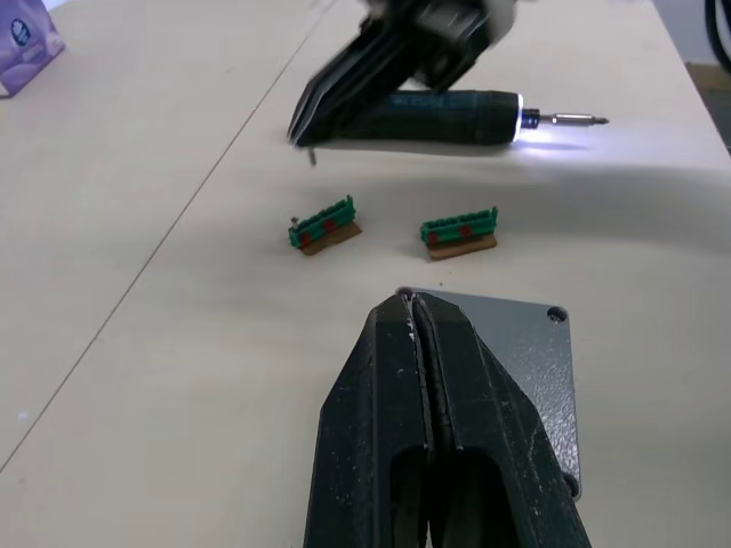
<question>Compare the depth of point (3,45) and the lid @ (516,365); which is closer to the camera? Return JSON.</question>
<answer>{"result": "lid @ (516,365)"}</answer>
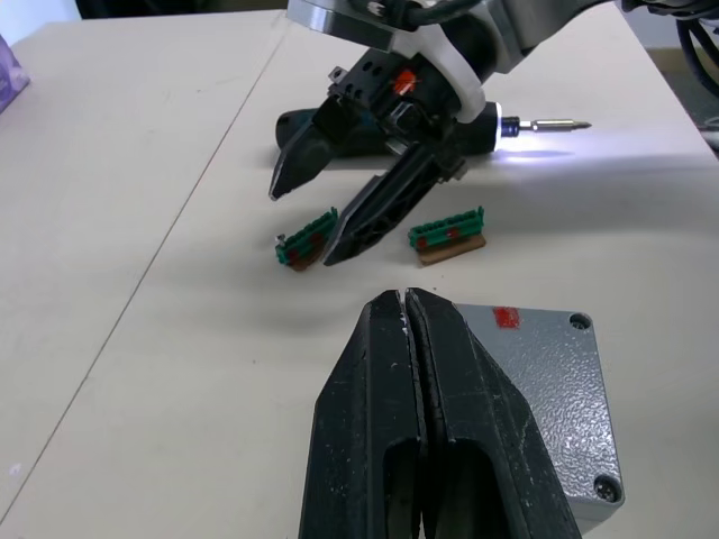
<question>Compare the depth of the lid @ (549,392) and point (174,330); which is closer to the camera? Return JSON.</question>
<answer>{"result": "lid @ (549,392)"}</answer>
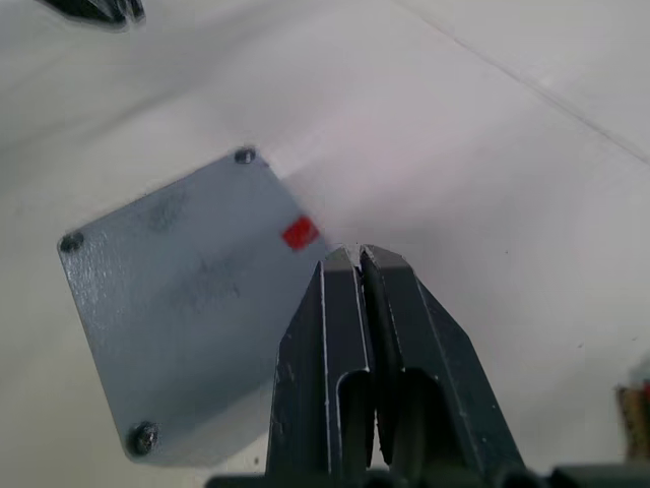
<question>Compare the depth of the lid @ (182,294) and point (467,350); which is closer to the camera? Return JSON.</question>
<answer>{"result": "point (467,350)"}</answer>
